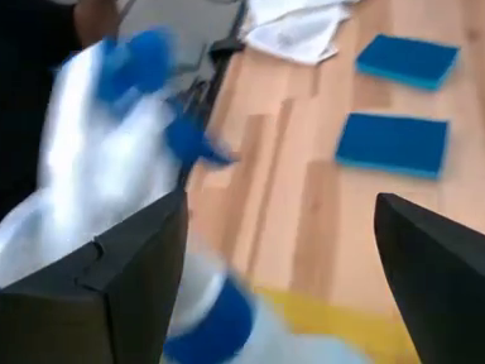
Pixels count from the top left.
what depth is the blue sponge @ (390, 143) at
That's 42.6 cm.

